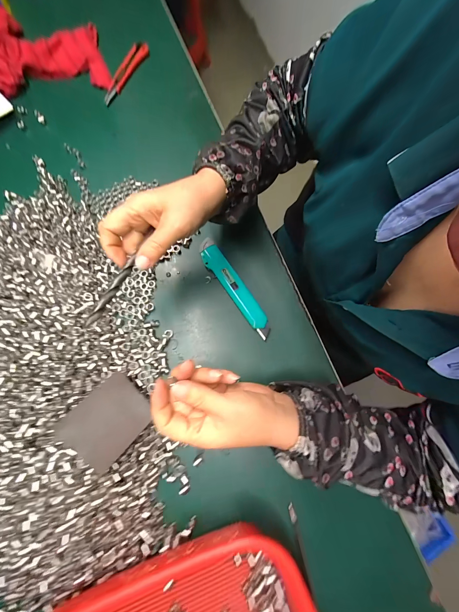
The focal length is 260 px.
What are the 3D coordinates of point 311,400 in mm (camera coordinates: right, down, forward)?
(82, 94, 256)

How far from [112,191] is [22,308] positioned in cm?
20.8

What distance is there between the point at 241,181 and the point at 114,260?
146 mm

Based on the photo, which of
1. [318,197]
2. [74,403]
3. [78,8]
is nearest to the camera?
[318,197]

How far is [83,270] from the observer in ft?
1.16

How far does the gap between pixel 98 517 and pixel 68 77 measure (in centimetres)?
67.7

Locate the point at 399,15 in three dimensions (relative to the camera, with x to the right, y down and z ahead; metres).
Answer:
(0.108, -0.185, 0.163)

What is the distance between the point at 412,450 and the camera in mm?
247

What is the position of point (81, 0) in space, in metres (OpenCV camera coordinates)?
(-0.370, -0.766, 0.641)

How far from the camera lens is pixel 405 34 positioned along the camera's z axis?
160 millimetres

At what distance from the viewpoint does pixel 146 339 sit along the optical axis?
34.1 centimetres

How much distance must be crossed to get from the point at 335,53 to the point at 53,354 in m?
0.41

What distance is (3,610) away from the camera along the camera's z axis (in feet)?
0.90

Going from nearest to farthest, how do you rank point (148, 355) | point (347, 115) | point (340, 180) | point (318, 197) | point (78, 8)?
1. point (347, 115)
2. point (340, 180)
3. point (318, 197)
4. point (148, 355)
5. point (78, 8)

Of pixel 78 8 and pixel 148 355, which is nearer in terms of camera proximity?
pixel 148 355

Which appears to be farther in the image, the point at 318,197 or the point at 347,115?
the point at 318,197

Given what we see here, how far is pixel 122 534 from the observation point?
28.1cm

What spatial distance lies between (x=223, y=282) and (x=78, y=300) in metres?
0.20

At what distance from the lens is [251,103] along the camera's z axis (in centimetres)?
27.3

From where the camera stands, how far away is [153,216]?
0.23m

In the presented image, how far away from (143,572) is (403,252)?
40.5 cm

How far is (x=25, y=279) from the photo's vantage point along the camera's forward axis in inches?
13.52

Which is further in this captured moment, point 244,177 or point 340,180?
point 244,177
